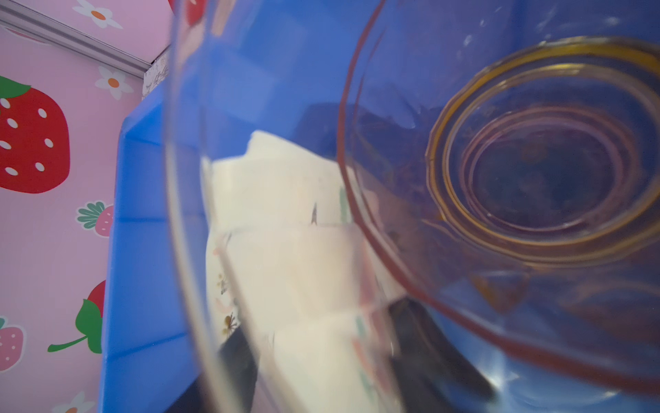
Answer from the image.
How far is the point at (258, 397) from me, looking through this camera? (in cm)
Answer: I'd estimate 7 cm.
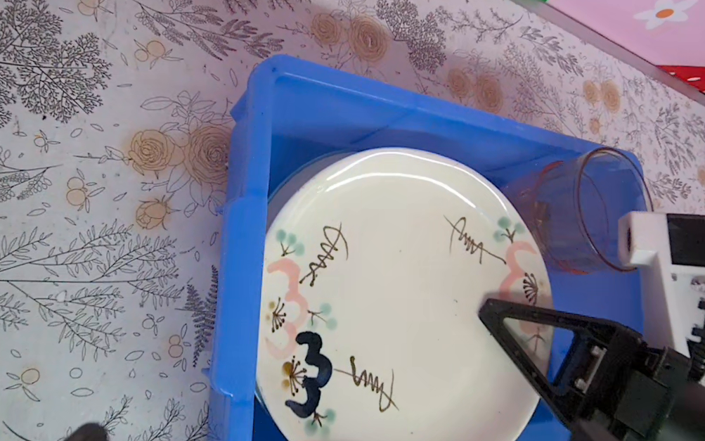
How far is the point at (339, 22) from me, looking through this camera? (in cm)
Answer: I'd estimate 39 cm.
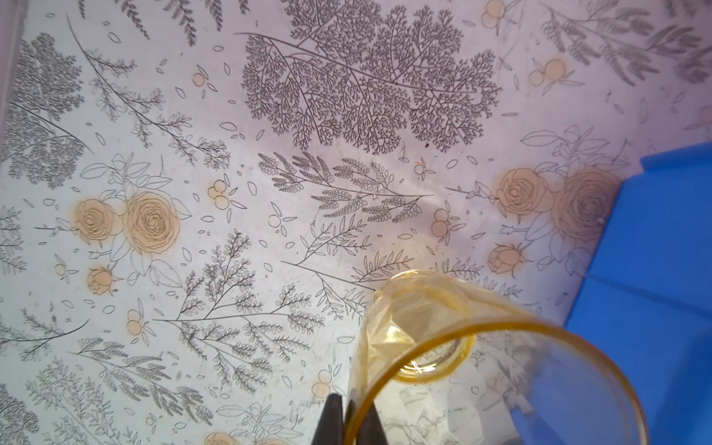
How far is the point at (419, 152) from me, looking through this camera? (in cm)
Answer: I'd estimate 18 cm.
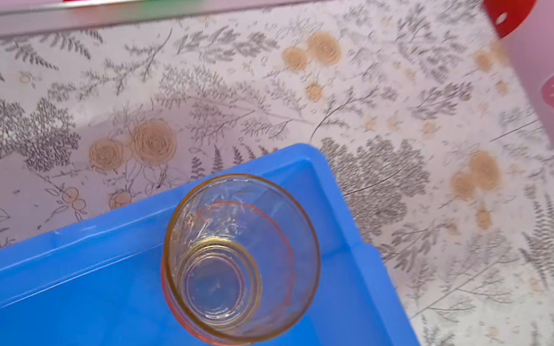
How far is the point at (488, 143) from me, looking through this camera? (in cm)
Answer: I'd estimate 50 cm.
